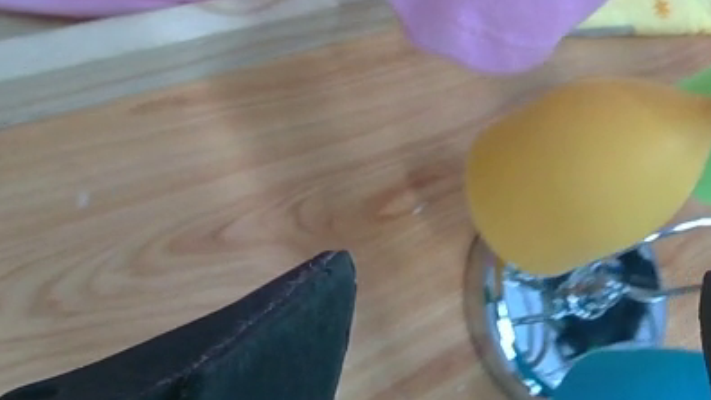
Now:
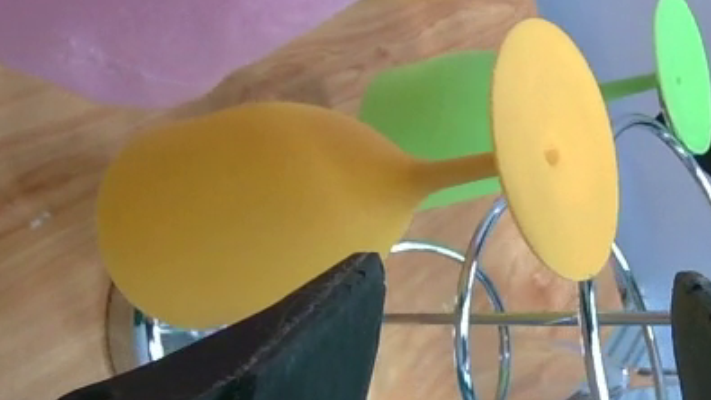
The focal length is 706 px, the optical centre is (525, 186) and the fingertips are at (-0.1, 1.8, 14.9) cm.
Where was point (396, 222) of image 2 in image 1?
[698, 151]
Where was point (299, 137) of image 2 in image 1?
[614, 90]
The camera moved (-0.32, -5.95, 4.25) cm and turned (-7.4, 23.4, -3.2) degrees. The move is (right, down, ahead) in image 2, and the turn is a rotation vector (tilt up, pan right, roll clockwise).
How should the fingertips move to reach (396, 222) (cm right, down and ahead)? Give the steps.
Same point in image 1: (698, 151)
Lens distortion: small
Without the rotation = (698, 151) rotated by (7.4, -23.4, 3.2) degrees = (410, 60)
Disparity in y = 60 - 222 = -162 px
Pixels from centre = 60 - 186 = -126 px
Depth = (focal length × move down - pixels from centre × move ahead) / disparity = (706 × (-5.95) - (-126) × 4.25) / (-162) = (-4200.7 - (-535.5)) / (-162) = -3665.2 / (-162) = 22.6 cm
Right of the camera = (x - centre x) × depth / focal length = (396 - 525) × 22.6 / 706 = -4.1 cm
Down from the camera = (y - centre y) × depth / focal length = (222 - 186) × 22.6 / 706 = 1.2 cm
Offset = (right, down, depth) - fingertips = (-4.1, 1.2, 22.6) - (-0.1, 1.8, 14.9) = (-4.0, -0.6, 7.7) cm
Would the fingertips close on that exact spot? no
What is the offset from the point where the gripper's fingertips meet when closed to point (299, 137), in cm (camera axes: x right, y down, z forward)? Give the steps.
Same point in image 1: (614, 90)
Lens distortion: small
Without the rotation = (614, 90) rotated by (7.4, -23.4, 3.2) degrees = (326, -14)
Disparity in y = -14 - 137 = -151 px
Pixels from centre = -14 - 186 = -200 px
Depth = (focal length × move down - pixels from centre × move ahead) / disparity = (706 × (-5.95) - (-200) × 4.25) / (-151) = (-4200.7 - (-850)) / (-151) = -3350.7 / (-151) = 22.2 cm
Right of the camera = (x - centre x) × depth / focal length = (299 - 525) × 22.2 / 706 = -7.1 cm
Down from the camera = (y - centre y) × depth / focal length = (137 - 186) × 22.2 / 706 = -1.5 cm
Offset = (right, down, depth) - fingertips = (-7.1, -1.5, 22.2) - (-0.1, 1.8, 14.9) = (-7.0, -3.3, 7.3) cm
Would the fingertips close on that exact spot? no
